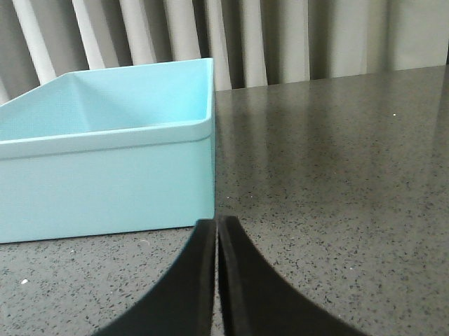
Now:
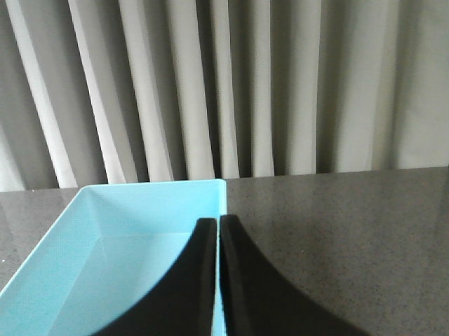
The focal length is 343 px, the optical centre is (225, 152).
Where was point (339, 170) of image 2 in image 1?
[333, 75]
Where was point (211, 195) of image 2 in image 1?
[200, 76]
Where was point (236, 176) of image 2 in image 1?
[229, 87]
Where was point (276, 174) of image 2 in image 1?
[269, 84]
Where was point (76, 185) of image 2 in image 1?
hidden
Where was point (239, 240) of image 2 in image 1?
on the gripper
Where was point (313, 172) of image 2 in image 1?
[307, 79]
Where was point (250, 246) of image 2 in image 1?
on the gripper
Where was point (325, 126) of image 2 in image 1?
[318, 29]
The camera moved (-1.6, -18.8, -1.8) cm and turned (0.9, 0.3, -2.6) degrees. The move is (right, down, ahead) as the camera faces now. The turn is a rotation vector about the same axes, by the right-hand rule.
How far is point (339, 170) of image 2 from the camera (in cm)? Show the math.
Same point in image 1: (333, 75)
Lens distortion: small
Without the rotation = (333, 75) rotated by (-0.9, -0.3, 2.6) degrees = (334, 86)
Disparity in y = 86 - 170 = -84 px
Pixels from centre = 86 - 152 = -66 px
Depth = (focal length * move down - pixels from centre * move ahead) / disparity = (343 * (-18.8) - (-66) * (-1.8)) / (-84) = (-6448.4 - 118.8) / (-84) = -6567.2 / (-84) = 78.2 cm
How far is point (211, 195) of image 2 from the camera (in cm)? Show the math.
Same point in image 1: (200, 76)
Lens distortion: small
Without the rotation = (200, 76) rotated by (-0.9, -0.3, 2.6) degrees = (202, 81)
Disparity in y = 81 - 195 = -114 px
Pixels from centre = 81 - 152 = -71 px
Depth = (focal length * move down - pixels from centre * move ahead) / disparity = (343 * (-18.8) - (-71) * (-1.8)) / (-114) = (-6448.4 - 127.8) / (-114) = -6576.2 / (-114) = 57.7 cm
